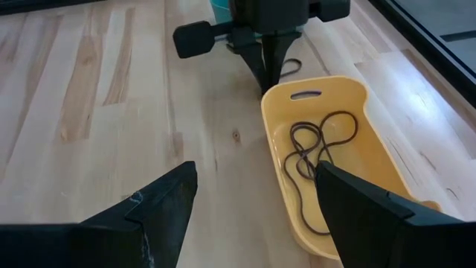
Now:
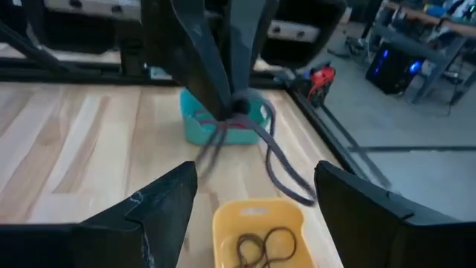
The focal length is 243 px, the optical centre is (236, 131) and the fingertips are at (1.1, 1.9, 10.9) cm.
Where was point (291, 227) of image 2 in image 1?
[351, 109]
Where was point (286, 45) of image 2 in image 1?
out of view
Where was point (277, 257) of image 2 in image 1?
[335, 140]
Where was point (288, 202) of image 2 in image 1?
[346, 78]
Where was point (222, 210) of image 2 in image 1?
[270, 94]
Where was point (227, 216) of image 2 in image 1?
[277, 101]
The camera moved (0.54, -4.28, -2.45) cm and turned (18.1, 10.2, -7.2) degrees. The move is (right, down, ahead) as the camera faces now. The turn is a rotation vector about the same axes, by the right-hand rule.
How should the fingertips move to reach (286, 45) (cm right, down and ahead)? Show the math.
Match in image 1: out of view, so can't triangulate
Depth by eye ≈ 18.8 cm
Right of the camera = (x - centre x) · depth / focal length = (286 - 236) · 18.8 / 243 = 3.9 cm
Down from the camera = (y - centre y) · depth / focal length = (45 - 131) · 18.8 / 243 = -6.7 cm
From the fingertips = (right, down, depth) - fingertips = (3.9, -6.7, 18.8) - (1.1, 1.9, 10.9) = (2.8, -8.6, 7.9) cm
Would the fingertips close on that exact spot? no
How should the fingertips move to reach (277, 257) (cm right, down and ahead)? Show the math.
Match in image 1: (335, 140)
Lens distortion: small
Without the rotation = (335, 140) rotated by (-18.1, -10.2, 7.2) degrees = (286, 228)
Disparity in y = 228 - 257 = -29 px
Pixels from centre = 228 - 131 = 97 px
Depth = (focal length · move down - pixels from centre · move ahead) / disparity = (243 · (-4.28) - 97 · (-2.45)) / (-29) = (-1040.04 - (-237.65)) / (-29) = -802.39 / (-29) = 27.7 cm
Right of the camera = (x - centre x) · depth / focal length = (277 - 236) · 27.7 / 243 = 4.7 cm
Down from the camera = (y - centre y) · depth / focal length = (257 - 131) · 27.7 / 243 = 14.4 cm
From the fingertips = (right, down, depth) - fingertips = (4.7, 14.4, 27.7) - (1.1, 1.9, 10.9) = (3.6, 12.5, 16.8) cm
Would the fingertips close on that exact spot? no
